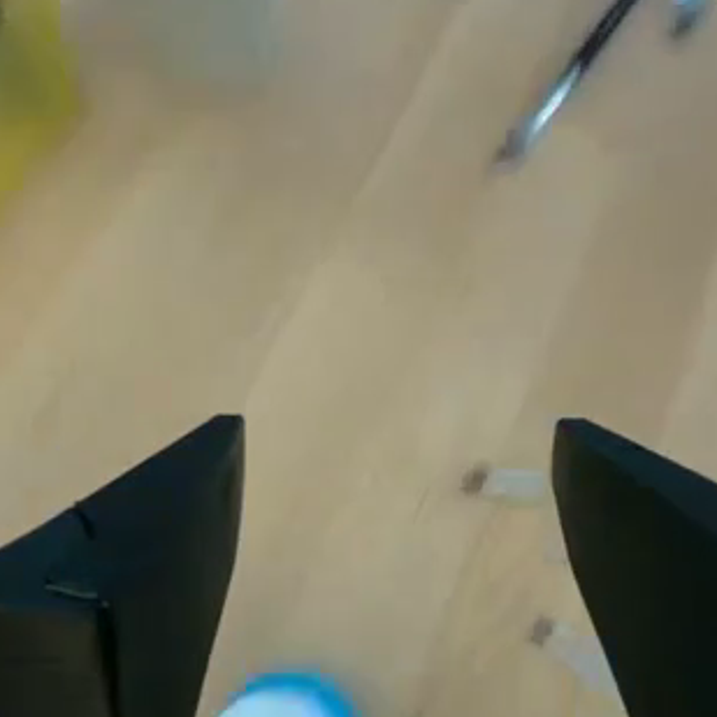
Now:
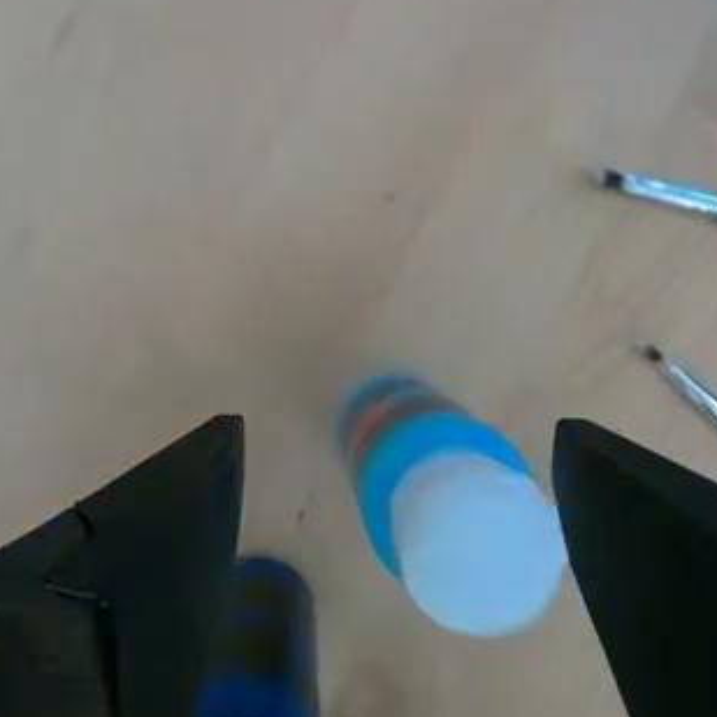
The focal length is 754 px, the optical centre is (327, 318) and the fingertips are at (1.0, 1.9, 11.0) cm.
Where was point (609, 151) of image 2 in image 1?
[470, 456]
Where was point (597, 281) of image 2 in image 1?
[481, 568]
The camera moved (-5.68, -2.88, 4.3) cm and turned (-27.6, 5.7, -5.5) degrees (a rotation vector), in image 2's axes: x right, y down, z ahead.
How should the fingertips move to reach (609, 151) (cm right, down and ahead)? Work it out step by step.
Match in image 1: (470, 456)
Lens distortion: small
Corrected for the turn = (470, 456) rotated by (27.6, -5.7, 5.5) degrees = (399, 95)
Parallax in x = 399 - 609 = -210 px
Pixels from centre = 399 - 327 = 72 px
Depth = (focal length * move right - pixels from centre * move ahead) / parallax = (754 * (-5.68) - 72 * 4.3) / (-210) = (-4282.72 - 309.6) / (-210) = -4592.32 / (-210) = 21.9 cm
Right of the camera = (x - centre x) * depth / focal length = (609 - 327) * 21.9 / 754 = 8.2 cm
Down from the camera = (y - centre y) * depth / focal length = (151 - 318) * 21.9 / 754 = -4.9 cm
Offset = (right, down, depth) - fingertips = (8.2, -4.9, 21.9) - (1.0, 1.9, 11.0) = (7.2, -6.8, 10.9) cm
Would the fingertips close on that exact spot? no
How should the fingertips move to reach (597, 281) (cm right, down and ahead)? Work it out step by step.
Match in image 1: (481, 568)
Lens distortion: small
Corrected for the turn = (481, 568) rotated by (27.6, -5.7, 5.5) degrees = (392, 204)
Parallax in x = 392 - 597 = -205 px
Pixels from centre = 392 - 327 = 65 px
Depth = (focal length * move right - pixels from centre * move ahead) / parallax = (754 * (-5.68) - 65 * 4.3) / (-205) = (-4282.72 - 279.5) / (-205) = -4562.22 / (-205) = 22.3 cm
Right of the camera = (x - centre x) * depth / focal length = (597 - 327) * 22.3 / 754 = 8.0 cm
Down from the camera = (y - centre y) * depth / focal length = (281 - 318) * 22.3 / 754 = -1.1 cm
Offset = (right, down, depth) - fingertips = (8.0, -1.1, 22.3) - (1.0, 1.9, 11.0) = (7.0, -3.0, 11.3) cm
Would the fingertips close on that exact spot? no
